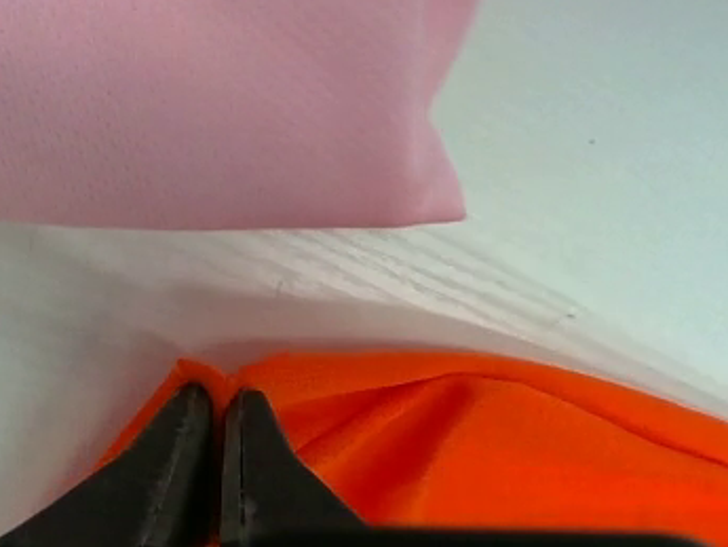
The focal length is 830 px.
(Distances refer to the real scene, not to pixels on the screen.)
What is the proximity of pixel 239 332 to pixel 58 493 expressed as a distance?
5.2 centimetres

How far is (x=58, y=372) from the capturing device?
0.163m

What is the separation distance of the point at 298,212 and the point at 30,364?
73 mm

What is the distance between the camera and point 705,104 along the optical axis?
0.210m

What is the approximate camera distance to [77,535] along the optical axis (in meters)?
0.077

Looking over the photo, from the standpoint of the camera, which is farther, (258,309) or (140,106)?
(258,309)

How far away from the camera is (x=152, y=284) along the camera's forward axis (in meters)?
0.167

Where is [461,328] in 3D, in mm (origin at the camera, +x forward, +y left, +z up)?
(198, -22, -13)

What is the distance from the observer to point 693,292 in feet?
0.729

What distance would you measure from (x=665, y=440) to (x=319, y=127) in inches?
5.87

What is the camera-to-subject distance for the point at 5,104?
101 mm

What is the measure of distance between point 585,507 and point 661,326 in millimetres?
50

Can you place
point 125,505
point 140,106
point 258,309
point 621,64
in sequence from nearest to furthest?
point 125,505 → point 140,106 → point 258,309 → point 621,64

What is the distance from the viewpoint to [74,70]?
102 mm

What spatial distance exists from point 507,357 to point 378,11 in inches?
4.48

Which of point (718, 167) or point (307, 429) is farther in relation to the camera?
point (718, 167)

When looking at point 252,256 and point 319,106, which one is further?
point 252,256

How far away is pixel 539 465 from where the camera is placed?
206 millimetres

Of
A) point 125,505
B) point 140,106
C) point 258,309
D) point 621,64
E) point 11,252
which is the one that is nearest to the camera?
point 125,505

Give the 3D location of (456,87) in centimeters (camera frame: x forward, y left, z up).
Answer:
(18.4, -1.9, 4.0)

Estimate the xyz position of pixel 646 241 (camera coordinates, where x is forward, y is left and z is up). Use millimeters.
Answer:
(213, -68, 7)

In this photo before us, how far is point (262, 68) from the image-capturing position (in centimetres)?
10.8

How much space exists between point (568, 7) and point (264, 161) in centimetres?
10.3
